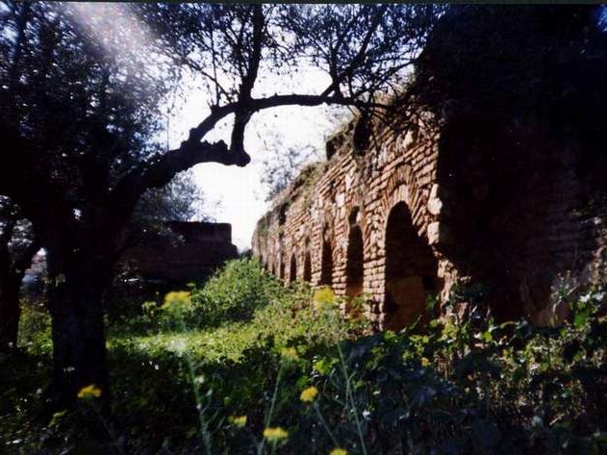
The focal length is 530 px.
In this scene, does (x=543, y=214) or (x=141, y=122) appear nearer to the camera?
(x=141, y=122)

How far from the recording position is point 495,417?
2199mm

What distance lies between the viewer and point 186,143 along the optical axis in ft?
11.1

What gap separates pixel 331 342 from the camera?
10.4 feet

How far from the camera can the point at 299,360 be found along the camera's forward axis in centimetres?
266

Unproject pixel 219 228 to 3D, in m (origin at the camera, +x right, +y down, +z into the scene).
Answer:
(-0.92, 0.01, 5.86)

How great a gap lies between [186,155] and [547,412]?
2.42 metres

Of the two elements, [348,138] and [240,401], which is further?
[348,138]

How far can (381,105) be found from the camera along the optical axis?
3.80 m

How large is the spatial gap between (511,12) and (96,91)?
8.54 ft

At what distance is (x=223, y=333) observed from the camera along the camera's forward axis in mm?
3925

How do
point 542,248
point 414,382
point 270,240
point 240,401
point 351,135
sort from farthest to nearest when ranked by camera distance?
point 270,240
point 351,135
point 542,248
point 240,401
point 414,382

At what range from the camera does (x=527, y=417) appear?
234 cm

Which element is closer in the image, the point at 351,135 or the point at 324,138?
the point at 351,135

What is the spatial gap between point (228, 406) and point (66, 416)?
1212 mm

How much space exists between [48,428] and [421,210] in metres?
3.07

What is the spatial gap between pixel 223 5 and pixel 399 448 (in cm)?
260

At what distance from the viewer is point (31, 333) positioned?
448 centimetres

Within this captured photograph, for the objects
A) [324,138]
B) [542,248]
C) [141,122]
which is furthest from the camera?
[324,138]

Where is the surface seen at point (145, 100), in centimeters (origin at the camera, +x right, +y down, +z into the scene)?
(-87, -70, 293)

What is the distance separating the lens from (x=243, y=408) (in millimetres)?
2493

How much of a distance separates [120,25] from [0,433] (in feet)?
7.08

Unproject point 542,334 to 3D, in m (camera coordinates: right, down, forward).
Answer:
(1.02, 0.46, 2.27)
